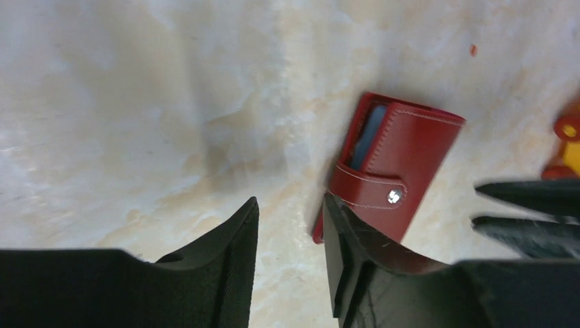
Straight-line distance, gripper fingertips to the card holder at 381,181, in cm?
It measures 5.6 cm.
